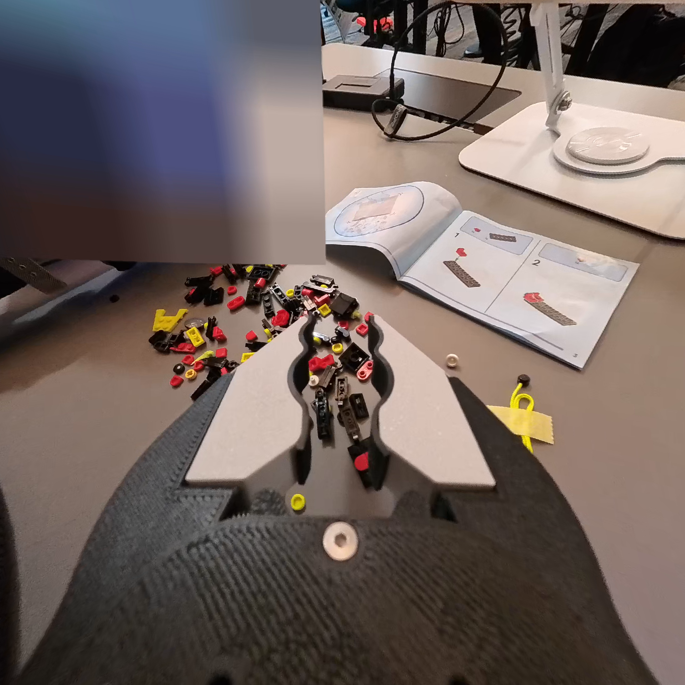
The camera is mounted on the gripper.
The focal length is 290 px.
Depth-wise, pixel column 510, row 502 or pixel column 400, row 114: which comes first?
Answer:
pixel column 510, row 502
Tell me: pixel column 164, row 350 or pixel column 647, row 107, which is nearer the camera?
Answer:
pixel column 164, row 350
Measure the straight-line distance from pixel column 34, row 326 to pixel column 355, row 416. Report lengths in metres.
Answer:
0.337 m
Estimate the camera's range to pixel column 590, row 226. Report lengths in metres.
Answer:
0.235 m
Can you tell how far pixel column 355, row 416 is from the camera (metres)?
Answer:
0.183 m
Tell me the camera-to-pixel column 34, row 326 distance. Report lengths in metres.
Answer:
0.286 m
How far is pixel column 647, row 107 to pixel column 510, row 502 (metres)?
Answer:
0.480 m
